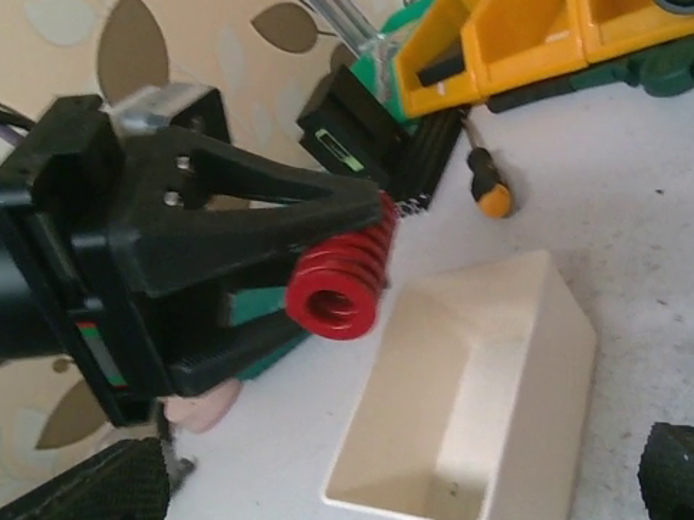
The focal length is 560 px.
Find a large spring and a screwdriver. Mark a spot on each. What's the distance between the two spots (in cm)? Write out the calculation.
Large spring: pixel (336, 285), depth: about 17.1 cm
Screwdriver: pixel (493, 194), depth: about 43.6 cm
Offset in the image plane: about 11.6 cm
Depth offset = 43.6 - 17.1 = 26.5 cm
Distance = sqrt(offset in the image plane^2 + depth offset^2) = sqrt(11.6^2 + 26.5^2) = 28.9 cm
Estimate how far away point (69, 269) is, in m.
0.16
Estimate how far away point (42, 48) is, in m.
0.60
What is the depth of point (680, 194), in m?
0.34
